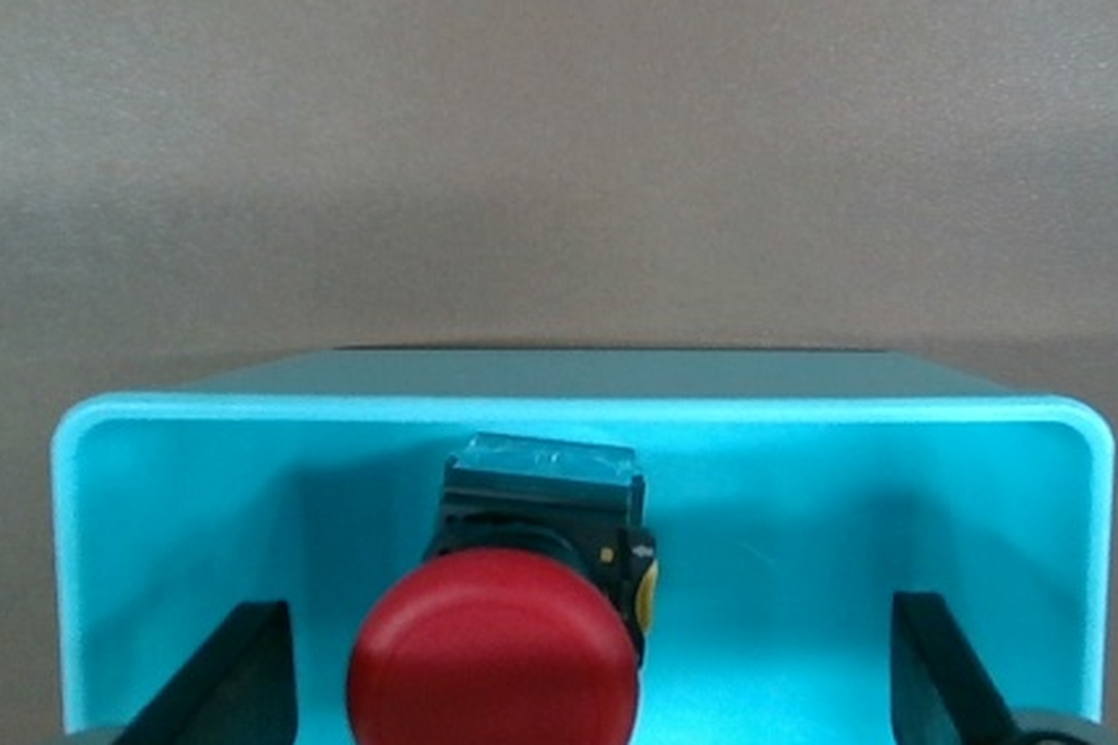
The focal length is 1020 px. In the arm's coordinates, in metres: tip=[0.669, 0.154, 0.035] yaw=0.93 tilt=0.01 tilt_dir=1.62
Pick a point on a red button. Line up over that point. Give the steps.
Red button: at (492, 662)
Going straight down, the gripper lands at: (597, 619)
Error right in the image ≈ -0.013 m
Error up in the image ≈ 0.005 m, after correcting for the viewing angle (in raw pixels, the point is below the landing spot)
Image right, in the arm's axes = (cos(yaw), sin(yaw)) = (cos(0.93), sin(0.93)) = (0.598, 0.802)
Image up, in the arm's axes = (-sin(yaw), cos(yaw)) = (-0.802, 0.598)
Move = error right · image right + error up · image up = -0.013 · (0.598, 0.802) + 0.005 · (-0.802, 0.598) = (-0.012, -0.007) m
New position = tip + move = (0.669, 0.154) + (-0.012, -0.007) = (0.657, 0.147) m
Length of the move = √((-0.012)² + (-0.007)²) = 0.014 m
Lined up before moving (within 0.02 m)? 0.014 < 0.02, so yes
